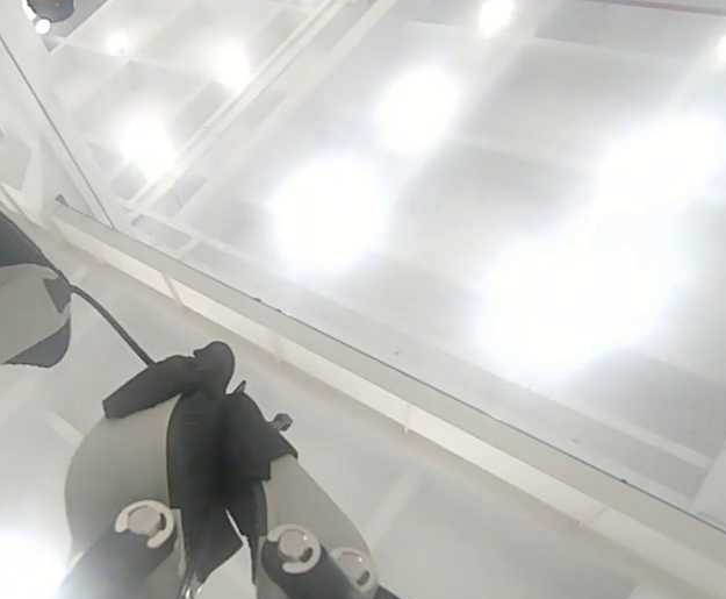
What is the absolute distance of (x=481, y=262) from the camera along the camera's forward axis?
6939mm

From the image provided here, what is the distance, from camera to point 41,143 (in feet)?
23.54

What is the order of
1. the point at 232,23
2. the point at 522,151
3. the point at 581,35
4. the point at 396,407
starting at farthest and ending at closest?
the point at 232,23 > the point at 581,35 > the point at 522,151 > the point at 396,407

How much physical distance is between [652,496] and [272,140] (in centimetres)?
668.5

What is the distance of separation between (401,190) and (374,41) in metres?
3.06

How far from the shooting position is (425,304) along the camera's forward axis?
6709mm

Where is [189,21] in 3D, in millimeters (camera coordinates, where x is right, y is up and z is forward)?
(-3095, 4616, 9631)

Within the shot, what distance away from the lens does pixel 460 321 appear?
6556mm

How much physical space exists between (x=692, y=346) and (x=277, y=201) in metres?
5.15

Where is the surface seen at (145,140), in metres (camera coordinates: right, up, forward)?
(-3.622, 2.566, 8.650)

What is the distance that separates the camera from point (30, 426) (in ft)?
21.47

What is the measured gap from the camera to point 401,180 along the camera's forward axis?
773.9 centimetres

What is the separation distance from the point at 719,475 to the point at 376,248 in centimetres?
423.3

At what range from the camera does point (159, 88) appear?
903.1cm

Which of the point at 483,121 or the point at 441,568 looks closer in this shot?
the point at 441,568

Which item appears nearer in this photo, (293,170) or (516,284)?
(516,284)

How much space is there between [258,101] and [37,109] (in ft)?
11.18

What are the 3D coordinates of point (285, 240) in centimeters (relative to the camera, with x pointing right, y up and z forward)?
(-114.5, 76.3, 747.7)

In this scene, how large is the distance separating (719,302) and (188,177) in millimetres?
6828

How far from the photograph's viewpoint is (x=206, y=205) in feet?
26.33

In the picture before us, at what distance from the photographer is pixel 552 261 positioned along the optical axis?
22.497 ft

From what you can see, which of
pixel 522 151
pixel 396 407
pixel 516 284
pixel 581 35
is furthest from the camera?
pixel 581 35

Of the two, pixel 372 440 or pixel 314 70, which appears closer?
pixel 372 440
